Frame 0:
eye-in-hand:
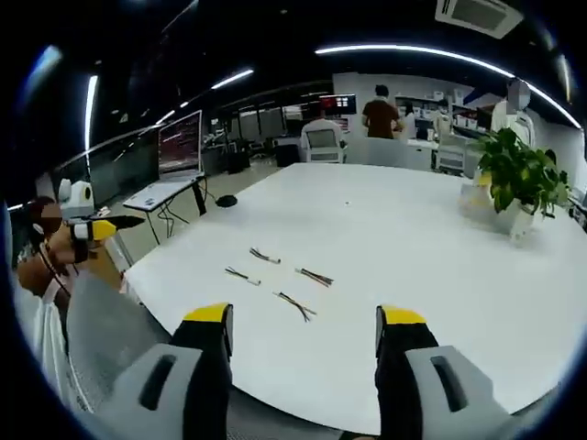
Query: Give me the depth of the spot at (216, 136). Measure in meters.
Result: 4.67
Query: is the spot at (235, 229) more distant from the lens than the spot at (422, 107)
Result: No.
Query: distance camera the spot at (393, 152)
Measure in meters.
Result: 2.31
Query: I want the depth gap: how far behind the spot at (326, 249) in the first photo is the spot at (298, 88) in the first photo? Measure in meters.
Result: 4.04
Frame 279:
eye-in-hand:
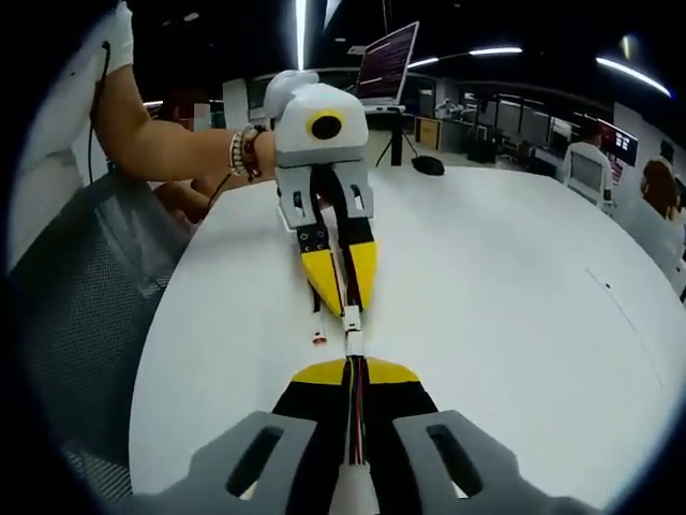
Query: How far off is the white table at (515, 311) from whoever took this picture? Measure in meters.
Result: 0.17
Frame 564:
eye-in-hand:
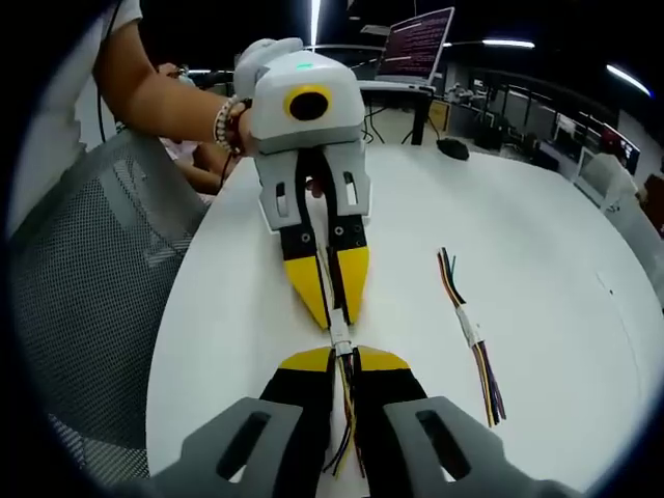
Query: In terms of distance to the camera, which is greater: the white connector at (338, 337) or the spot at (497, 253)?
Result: spot at (497, 253)
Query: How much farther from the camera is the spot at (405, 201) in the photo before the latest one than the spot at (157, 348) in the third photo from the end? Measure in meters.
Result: 0.31
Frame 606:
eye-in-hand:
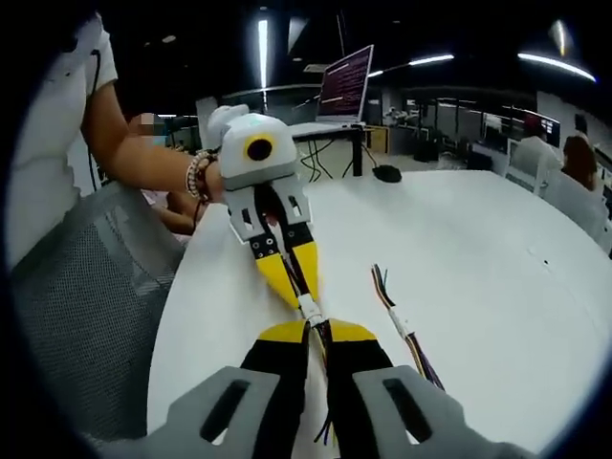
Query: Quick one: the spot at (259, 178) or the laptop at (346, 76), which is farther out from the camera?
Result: laptop at (346, 76)
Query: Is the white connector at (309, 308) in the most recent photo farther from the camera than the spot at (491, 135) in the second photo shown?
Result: No.
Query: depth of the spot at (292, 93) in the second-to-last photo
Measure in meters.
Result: 0.10
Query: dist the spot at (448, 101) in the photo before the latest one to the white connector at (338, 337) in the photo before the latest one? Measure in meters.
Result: 5.54
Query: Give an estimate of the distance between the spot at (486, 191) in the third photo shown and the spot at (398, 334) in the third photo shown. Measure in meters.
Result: 0.32
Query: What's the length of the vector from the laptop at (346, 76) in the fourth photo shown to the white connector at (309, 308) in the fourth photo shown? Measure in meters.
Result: 0.65
